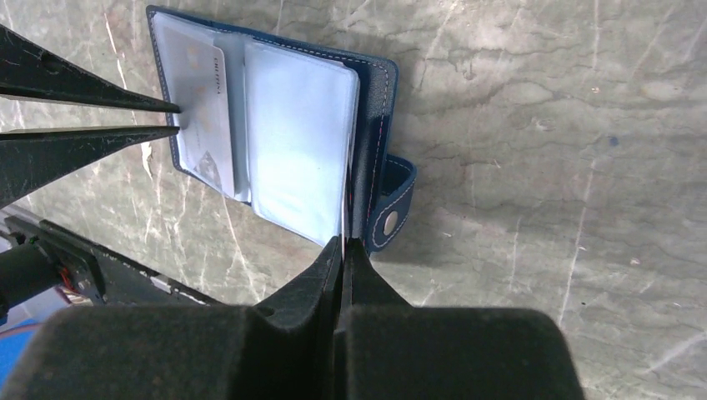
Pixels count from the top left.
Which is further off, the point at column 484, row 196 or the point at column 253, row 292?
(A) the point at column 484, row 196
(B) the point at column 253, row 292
B

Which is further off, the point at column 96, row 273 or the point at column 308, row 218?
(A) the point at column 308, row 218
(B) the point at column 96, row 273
B

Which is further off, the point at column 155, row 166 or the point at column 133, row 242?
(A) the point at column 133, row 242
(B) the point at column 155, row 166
A

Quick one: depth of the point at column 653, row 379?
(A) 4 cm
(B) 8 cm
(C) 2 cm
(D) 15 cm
D

